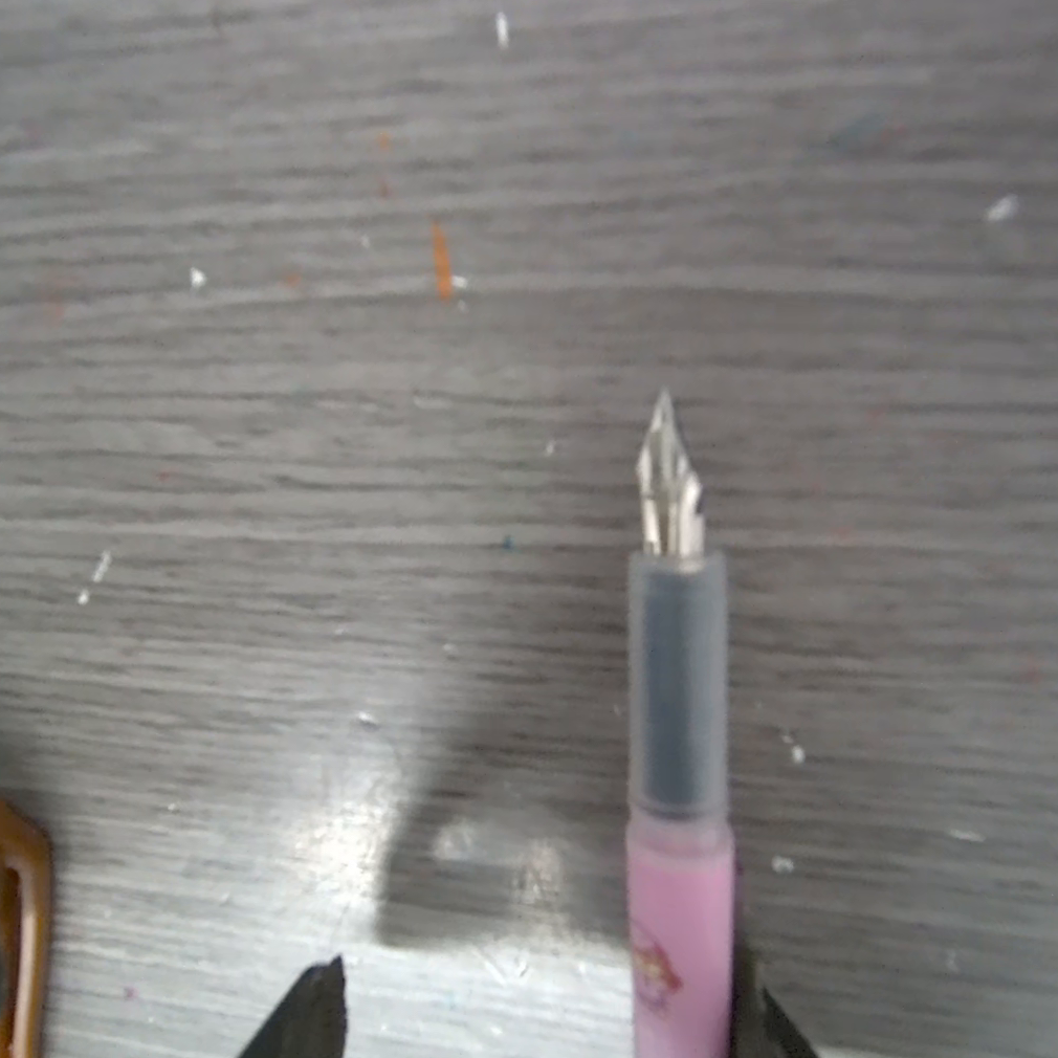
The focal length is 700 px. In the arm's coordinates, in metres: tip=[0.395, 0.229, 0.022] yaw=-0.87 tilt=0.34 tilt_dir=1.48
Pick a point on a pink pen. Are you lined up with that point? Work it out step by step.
Pink pen: pixel (681, 944)
Where the gripper would land: (540, 966)
Gap right in the picture ~ 0.019 m
Gap up in the picture ~ 0.015 m
Picture right, in the arm's axes = (cos(yaw), sin(yaw)) = (cos(-0.87), sin(-0.87)) = (0.645, -0.764)
Picture up, in the arm's axes = (-sin(yaw), cos(yaw)) = (0.764, 0.645)
Move = gap right * picture right + gap up * picture up = 0.019 * (0.645, -0.764) + 0.015 * (0.764, 0.645) = (0.024, -0.005) m
Target = tip + move = (0.395, 0.229) + (0.024, -0.005) = (0.419, 0.224) m
Distance to move = sqrt(0.024**2 + (-0.005)**2) = 0.025 m
Lined up (within 0.02 m)? 0.025 >= 0.02, so no
